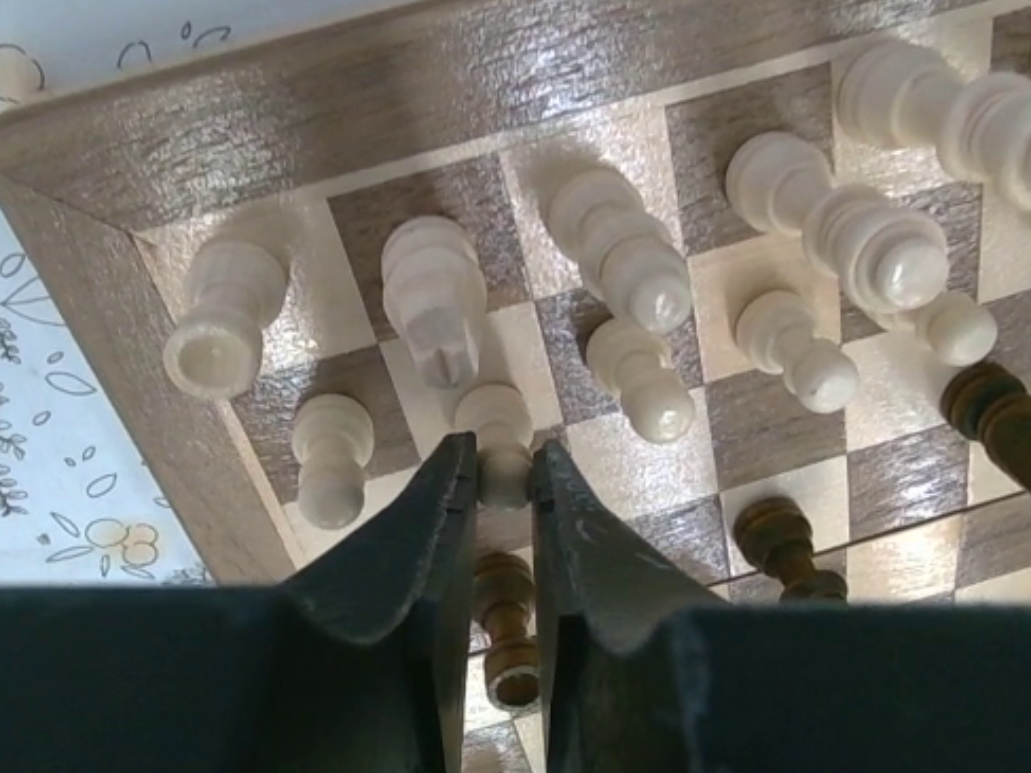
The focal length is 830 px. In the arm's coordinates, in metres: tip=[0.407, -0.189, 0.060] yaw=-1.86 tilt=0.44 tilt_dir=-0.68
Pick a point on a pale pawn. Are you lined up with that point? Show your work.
Pale pawn: pixel (500, 418)
Spot straight below the gripper: (496, 431)
Error right in the picture ≈ 0.002 m
Error up in the picture ≈ 0.000 m
Picture right, in the arm's axes = (cos(yaw), sin(yaw)) = (cos(-1.86), sin(-1.86)) = (-0.285, -0.958)
Picture up, in the arm's axes = (-sin(yaw), cos(yaw)) = (0.958, -0.285)
Move = error right · picture right + error up · picture up = 0.002 · (-0.285, -0.958) + 0.000 · (0.958, -0.285) = (-0.001, -0.002) m
New position = tip + move = (0.407, -0.189) + (-0.001, -0.002) = (0.406, -0.191) m
Length of the move = √((-0.001)² + (-0.002)²) = 0.002 m
Lined up (within 0.02 m)? 0.002 < 0.02, so yes
